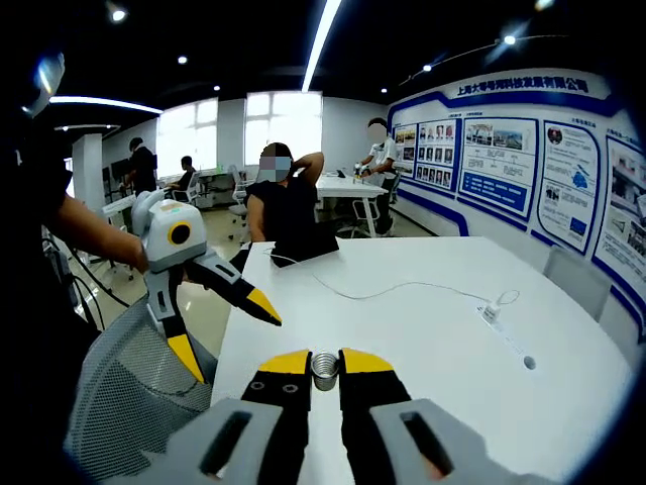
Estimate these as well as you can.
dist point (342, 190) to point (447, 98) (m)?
I'd say 2.268 meters.
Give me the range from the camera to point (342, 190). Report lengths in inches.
Its depth is about 82.1 inches.
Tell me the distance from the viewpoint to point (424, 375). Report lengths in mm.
Roughly 282 millimeters from the viewpoint.
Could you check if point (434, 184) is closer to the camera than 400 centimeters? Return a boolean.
true
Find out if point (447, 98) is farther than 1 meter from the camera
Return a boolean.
true
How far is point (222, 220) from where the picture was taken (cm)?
355.7 centimeters from the camera.
